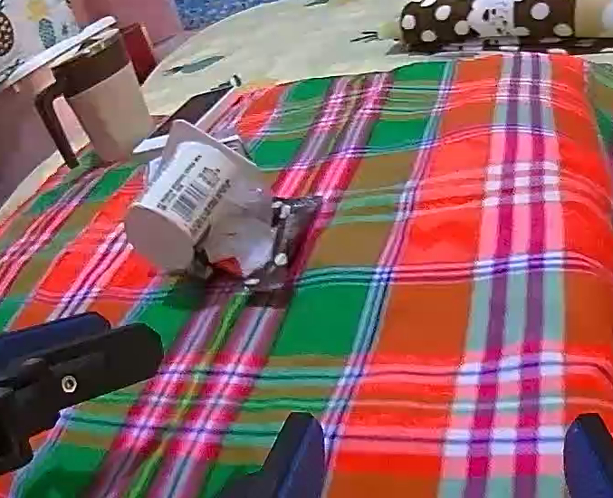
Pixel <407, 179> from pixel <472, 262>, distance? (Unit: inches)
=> 4 in
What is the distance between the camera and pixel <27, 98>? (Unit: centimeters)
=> 115 cm
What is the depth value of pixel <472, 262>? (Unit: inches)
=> 10 in
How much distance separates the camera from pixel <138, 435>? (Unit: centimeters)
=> 25 cm
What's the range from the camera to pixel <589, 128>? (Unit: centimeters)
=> 37 cm
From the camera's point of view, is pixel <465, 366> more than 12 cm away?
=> yep
